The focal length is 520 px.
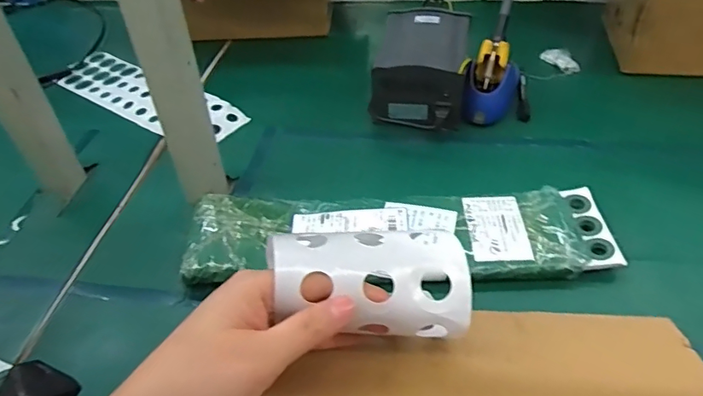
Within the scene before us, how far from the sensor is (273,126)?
77.6cm

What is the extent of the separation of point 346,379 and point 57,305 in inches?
14.58

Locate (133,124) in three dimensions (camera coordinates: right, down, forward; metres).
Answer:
(-0.332, -0.112, 0.785)

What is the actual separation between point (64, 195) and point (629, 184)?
75.3 centimetres

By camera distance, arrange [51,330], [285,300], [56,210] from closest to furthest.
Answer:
[285,300]
[51,330]
[56,210]

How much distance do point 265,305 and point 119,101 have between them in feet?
2.195

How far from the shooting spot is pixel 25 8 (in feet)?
3.535

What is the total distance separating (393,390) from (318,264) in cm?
8.7

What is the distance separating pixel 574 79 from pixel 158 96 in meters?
0.634

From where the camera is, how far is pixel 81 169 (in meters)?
0.694

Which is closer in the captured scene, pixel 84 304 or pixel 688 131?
pixel 84 304

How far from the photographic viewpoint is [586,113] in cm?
77.7

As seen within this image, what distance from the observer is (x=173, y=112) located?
1.781 ft

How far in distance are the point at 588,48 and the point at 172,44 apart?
72.5 centimetres

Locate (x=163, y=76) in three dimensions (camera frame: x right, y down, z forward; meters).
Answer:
(-0.188, -0.121, 0.515)

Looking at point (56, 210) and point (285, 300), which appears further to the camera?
point (56, 210)

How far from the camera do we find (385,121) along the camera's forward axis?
2.459ft

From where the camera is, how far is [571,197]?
59.6cm

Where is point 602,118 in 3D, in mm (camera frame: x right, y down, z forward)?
(376, -119, 773)

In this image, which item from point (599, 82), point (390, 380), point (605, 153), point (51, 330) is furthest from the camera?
point (599, 82)

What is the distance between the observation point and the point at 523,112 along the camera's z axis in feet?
2.491

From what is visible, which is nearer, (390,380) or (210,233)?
(390,380)

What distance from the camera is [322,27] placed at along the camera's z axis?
0.971 m
